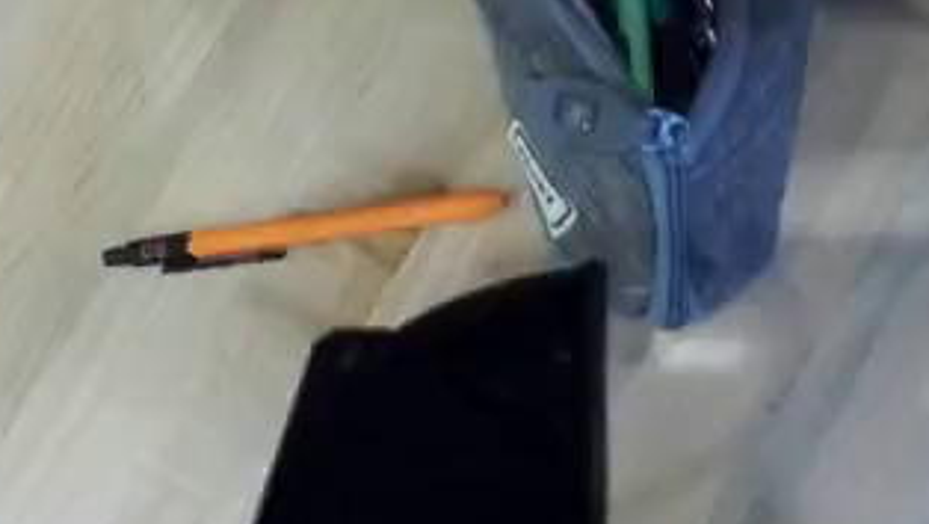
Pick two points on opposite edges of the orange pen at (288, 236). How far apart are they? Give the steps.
True size ≈ 14.6 cm
Opposite edges: (108, 264), (506, 204)
Apparent size = √((506 − 108)² + (264 − 204)²) = 402 px
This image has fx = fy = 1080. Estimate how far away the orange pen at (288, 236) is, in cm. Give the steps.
Depth = focal length × true size / apparent size = 1080 × 14.6 / 402 = 39.2 cm
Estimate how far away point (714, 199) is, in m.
0.322
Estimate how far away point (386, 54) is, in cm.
39.7
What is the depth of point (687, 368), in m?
0.375
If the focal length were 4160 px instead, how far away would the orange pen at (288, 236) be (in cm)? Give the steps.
Depth = focal length × true size / apparent size = 4160 × 14.6 / 402 = 151.1 cm
